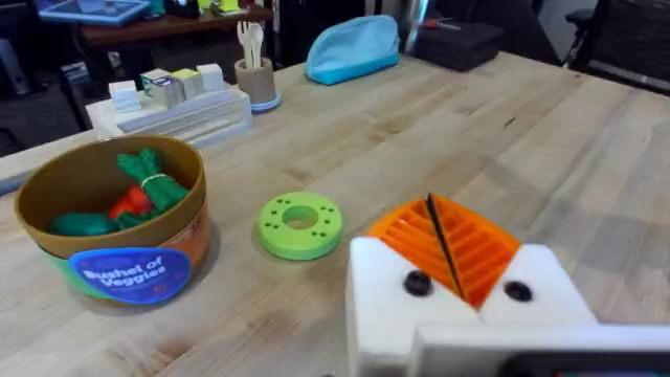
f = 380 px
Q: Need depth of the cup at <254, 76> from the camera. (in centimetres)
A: roughly 58.1 cm
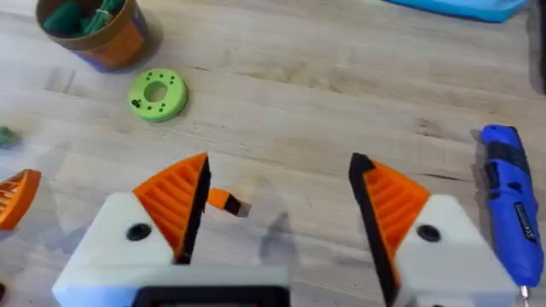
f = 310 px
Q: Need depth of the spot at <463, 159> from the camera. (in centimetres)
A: roughly 44.4 cm
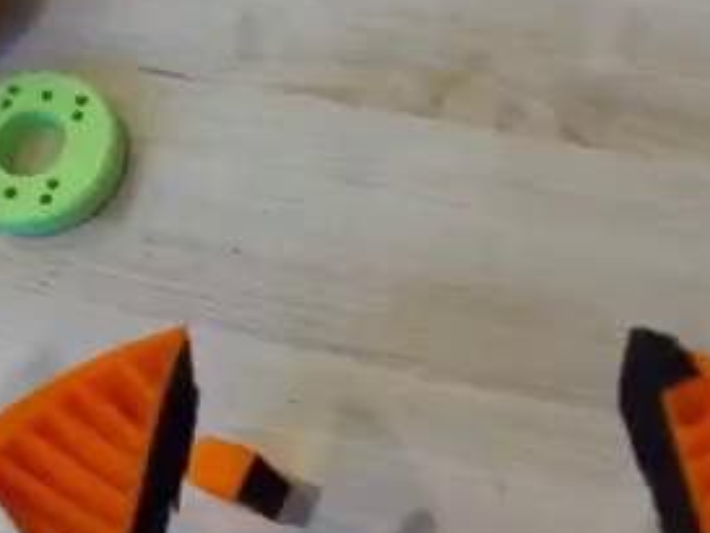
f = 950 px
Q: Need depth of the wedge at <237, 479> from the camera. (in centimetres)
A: roughly 36.3 cm
